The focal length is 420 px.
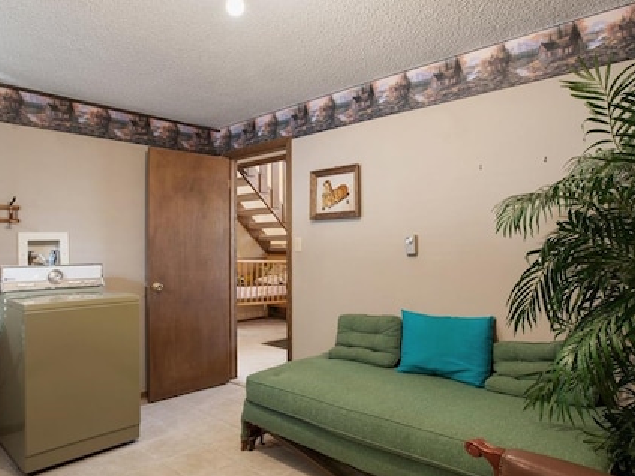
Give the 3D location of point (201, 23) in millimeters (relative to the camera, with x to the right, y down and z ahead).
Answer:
(-613, -1128, 2273)

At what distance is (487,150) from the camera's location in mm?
2620

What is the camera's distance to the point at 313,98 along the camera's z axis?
3.50 meters

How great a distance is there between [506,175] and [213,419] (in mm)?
2716

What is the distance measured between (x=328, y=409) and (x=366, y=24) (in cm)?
207

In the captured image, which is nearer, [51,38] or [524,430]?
[524,430]

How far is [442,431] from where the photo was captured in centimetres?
184

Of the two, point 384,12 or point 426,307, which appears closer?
point 384,12

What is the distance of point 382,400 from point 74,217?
279 centimetres

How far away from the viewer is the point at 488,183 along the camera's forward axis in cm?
261

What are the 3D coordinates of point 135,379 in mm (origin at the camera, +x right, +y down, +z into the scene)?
(-1257, 981, 2841)

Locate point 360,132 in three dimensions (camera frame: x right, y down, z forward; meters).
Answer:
(0.32, -0.79, 3.24)

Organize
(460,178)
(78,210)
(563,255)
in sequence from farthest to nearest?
1. (78,210)
2. (460,178)
3. (563,255)

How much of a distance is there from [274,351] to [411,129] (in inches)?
136

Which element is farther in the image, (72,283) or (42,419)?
(72,283)

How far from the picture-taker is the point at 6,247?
3.03 metres

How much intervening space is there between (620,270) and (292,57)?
2124mm

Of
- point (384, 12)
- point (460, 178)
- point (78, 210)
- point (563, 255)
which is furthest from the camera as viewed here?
point (78, 210)

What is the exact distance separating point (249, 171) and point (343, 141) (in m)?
3.80

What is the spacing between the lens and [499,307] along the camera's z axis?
253 centimetres

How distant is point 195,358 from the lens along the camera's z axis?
387 cm

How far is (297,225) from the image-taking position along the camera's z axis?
11.9ft

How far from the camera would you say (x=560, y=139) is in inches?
93.0
